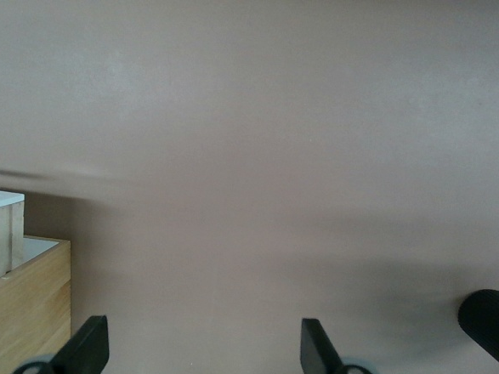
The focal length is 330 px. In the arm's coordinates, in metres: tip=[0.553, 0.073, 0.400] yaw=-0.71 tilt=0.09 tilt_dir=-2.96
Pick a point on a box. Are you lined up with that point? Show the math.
Box: pixel (12, 319)
Going straight down, the gripper lands at: (233, 197)
Offset right in the picture ≈ -0.300 m
Offset up in the picture ≈ -0.143 m
Picture right, in the arm's axes = (cos(yaw), sin(yaw)) = (cos(-0.71), sin(-0.71)) = (0.758, -0.652)
Picture up, in the arm's axes = (-sin(yaw), cos(yaw)) = (0.652, 0.758)
Move = offset right · picture right + offset up · picture up = -0.300 · (0.758, -0.652) + (-0.143) · (0.652, 0.758) = (-0.321, 0.087) m
Target = tip + move = (0.553, 0.073) + (-0.321, 0.087) = (0.232, 0.160) m
Distance to move = √((-0.321)² + 0.087²) = 0.333 m
Lined up (within 0.02 m)? 0.333 ≥ 0.02, so no
